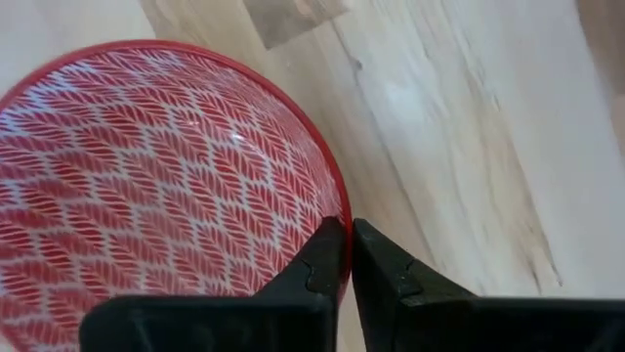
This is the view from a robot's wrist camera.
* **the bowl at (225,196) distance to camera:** 130 millimetres
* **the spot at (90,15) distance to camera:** 140 millimetres
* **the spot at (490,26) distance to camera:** 138 millimetres
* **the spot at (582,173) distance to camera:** 146 millimetres
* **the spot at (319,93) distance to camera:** 144 millimetres
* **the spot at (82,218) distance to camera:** 128 millimetres
